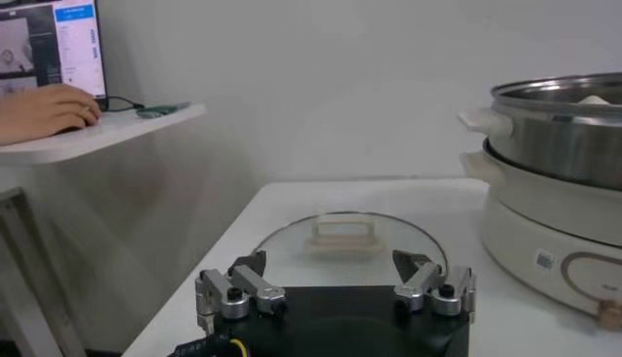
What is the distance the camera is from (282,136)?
76.7cm

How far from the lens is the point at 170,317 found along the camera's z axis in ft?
1.285

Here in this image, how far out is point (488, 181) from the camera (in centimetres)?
39.2

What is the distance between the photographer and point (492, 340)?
1.051 feet

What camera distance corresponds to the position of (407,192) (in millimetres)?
670

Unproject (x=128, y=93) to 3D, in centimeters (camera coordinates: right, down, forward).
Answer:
(-46.7, -22.2, 79.9)

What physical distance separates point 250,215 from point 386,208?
267 millimetres

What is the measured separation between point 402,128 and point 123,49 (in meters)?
0.686

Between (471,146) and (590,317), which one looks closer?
(590,317)

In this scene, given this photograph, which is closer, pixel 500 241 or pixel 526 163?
pixel 526 163

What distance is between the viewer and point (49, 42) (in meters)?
0.755

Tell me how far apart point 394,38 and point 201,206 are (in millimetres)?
640

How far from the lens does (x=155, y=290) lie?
1.046m

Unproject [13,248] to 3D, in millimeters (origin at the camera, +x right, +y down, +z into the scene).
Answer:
(-957, 214, 1006)

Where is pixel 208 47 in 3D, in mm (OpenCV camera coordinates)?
(-240, -305, 721)

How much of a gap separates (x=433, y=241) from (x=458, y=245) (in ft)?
0.114

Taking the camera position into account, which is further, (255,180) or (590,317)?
(255,180)

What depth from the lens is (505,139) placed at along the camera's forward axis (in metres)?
0.360

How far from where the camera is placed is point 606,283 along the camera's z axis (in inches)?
11.86

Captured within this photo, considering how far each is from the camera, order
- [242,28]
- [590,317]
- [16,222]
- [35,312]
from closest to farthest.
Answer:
[590,317]
[242,28]
[35,312]
[16,222]

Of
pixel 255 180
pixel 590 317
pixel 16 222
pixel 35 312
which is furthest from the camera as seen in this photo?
pixel 16 222

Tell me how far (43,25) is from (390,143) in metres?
0.867

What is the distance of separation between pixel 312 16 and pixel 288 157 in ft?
1.038
